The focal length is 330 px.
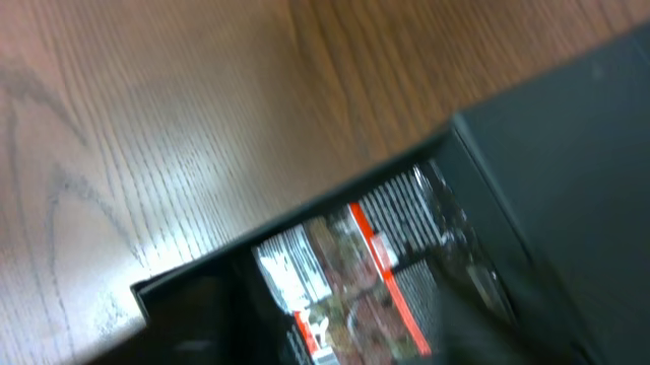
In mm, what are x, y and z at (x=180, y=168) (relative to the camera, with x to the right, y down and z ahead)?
(-109, -9, 252)

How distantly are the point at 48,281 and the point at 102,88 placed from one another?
0.518ft

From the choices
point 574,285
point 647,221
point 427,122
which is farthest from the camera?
point 427,122

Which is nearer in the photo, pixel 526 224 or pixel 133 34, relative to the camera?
pixel 526 224

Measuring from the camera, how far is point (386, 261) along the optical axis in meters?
0.220

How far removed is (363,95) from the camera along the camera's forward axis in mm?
243

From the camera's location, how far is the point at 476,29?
0.240m

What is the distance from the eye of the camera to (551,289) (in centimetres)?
15.1

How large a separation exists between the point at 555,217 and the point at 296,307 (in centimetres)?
15.9

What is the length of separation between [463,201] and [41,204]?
31.7 cm

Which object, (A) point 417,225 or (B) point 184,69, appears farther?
(B) point 184,69

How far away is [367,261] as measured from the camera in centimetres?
21.9

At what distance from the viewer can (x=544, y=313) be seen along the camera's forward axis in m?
0.169

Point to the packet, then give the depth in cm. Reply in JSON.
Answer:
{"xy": [351, 269], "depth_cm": 22.0}

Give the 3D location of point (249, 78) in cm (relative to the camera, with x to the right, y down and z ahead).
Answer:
(-5.6, -7.9, 25.2)

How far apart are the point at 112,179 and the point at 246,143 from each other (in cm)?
11.1

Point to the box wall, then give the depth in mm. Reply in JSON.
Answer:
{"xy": [569, 151], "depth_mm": 171}

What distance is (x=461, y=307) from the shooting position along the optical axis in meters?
0.075

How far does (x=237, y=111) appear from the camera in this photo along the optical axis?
0.251 metres
